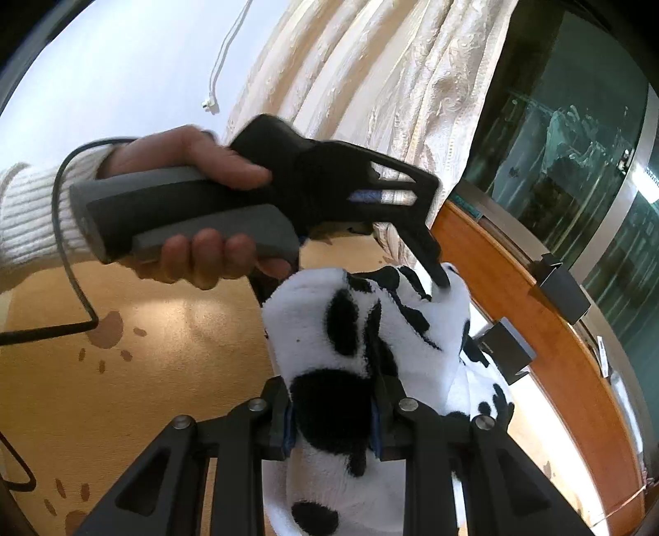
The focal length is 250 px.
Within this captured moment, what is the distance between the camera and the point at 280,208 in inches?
5.63

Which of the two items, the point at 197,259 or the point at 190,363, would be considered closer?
the point at 197,259

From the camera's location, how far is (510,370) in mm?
328

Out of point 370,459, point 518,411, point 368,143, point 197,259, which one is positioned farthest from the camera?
point 368,143

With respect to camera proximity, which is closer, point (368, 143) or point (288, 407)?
point (288, 407)

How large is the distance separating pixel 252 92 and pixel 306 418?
969 millimetres

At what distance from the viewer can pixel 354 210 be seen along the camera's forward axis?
0.478 ft

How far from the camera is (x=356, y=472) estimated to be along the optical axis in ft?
0.25

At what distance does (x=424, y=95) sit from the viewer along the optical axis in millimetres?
345

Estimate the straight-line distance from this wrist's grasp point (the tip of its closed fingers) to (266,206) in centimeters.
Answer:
9.3

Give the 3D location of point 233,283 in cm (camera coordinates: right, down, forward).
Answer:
(-11.5, -0.4, 27.7)

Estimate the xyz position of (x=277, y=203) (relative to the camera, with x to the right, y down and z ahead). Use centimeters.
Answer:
(-3.3, -5.0, 14.1)

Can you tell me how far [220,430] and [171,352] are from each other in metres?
0.15

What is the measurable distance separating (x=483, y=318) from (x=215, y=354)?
39.8 cm

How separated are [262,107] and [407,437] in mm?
908

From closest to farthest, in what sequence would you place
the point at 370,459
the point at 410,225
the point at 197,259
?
the point at 370,459, the point at 197,259, the point at 410,225

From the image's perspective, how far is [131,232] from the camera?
0.09 m

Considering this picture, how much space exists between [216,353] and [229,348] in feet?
0.05

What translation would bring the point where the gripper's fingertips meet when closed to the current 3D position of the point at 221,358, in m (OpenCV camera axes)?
(-0.101, 0.027, 0.075)

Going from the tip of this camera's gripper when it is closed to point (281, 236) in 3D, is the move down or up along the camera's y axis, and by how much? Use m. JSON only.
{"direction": "up", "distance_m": 0.065}

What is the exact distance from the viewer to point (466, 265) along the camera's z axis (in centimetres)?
38.9

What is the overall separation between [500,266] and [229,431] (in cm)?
42.0

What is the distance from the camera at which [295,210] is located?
0.14 m

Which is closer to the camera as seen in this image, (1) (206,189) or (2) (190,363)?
(1) (206,189)

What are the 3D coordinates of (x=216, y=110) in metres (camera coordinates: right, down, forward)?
(-0.472, -0.719, 0.753)

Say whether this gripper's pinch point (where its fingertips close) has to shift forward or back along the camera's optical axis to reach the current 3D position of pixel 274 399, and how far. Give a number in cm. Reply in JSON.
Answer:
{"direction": "back", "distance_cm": 4.6}

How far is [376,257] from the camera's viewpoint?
0.51 meters
